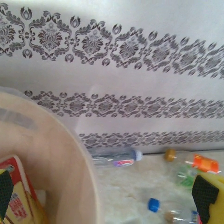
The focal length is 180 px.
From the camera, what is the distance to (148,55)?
1.016 feet

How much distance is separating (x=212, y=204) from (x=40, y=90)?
294mm

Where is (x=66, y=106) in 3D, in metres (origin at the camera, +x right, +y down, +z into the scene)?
(-0.089, -0.011, 0.356)

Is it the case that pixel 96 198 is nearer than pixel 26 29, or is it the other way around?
pixel 96 198

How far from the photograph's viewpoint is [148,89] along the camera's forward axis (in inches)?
14.75

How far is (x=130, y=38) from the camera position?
0.28m

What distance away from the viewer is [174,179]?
564 millimetres

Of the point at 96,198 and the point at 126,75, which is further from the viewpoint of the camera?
the point at 126,75

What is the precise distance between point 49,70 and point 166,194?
456 mm

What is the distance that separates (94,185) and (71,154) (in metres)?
0.05

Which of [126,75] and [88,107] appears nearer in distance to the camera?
[126,75]

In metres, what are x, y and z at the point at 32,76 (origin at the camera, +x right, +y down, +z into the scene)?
(-0.127, -0.057, 0.284)

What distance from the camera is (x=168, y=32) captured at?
284mm

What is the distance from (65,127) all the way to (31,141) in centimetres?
8.4

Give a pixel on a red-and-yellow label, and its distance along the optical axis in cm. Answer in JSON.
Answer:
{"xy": [17, 196], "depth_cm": 24.1}

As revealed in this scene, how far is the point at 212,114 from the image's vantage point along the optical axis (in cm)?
52.1

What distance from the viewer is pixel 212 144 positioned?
0.69 m

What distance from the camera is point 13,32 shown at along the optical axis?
0.23 metres
